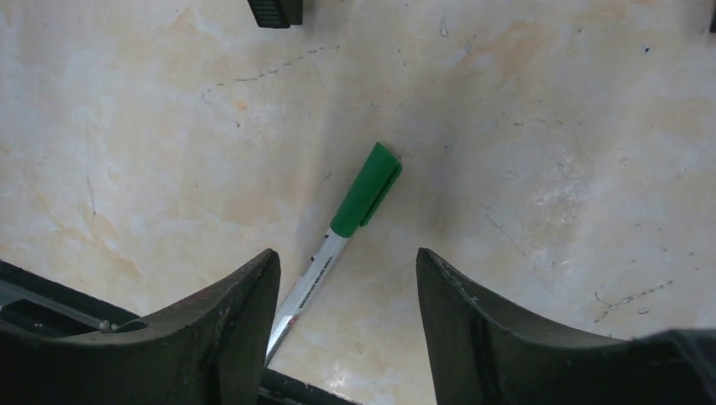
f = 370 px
To center on the green-capped white marker pen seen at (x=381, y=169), the arm must translate right.
The fingertips would draw level with the green-capped white marker pen after a forward move of 2.6 centimeters.
